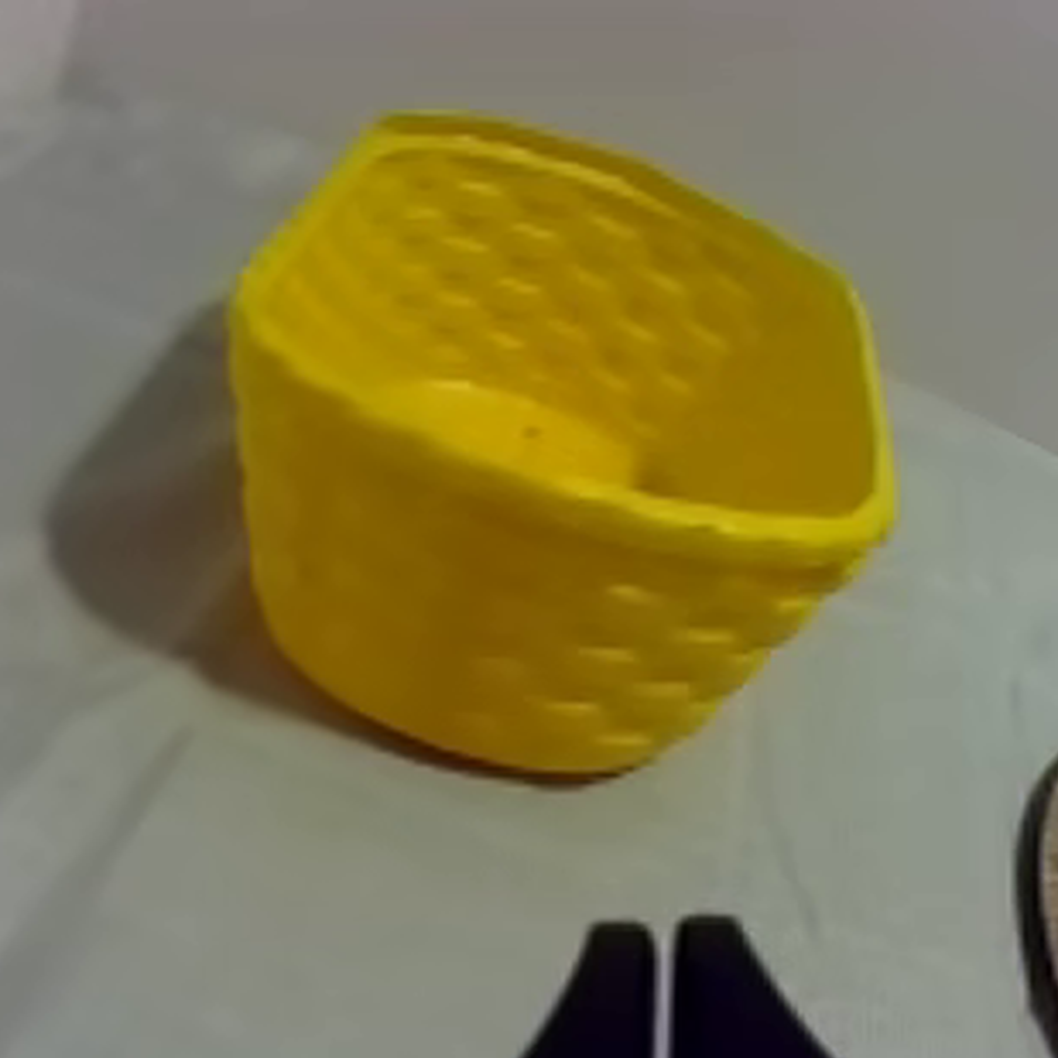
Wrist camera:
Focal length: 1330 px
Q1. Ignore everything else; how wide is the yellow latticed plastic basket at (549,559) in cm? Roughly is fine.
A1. about 17 cm

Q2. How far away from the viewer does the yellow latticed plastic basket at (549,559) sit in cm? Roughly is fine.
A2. about 33 cm

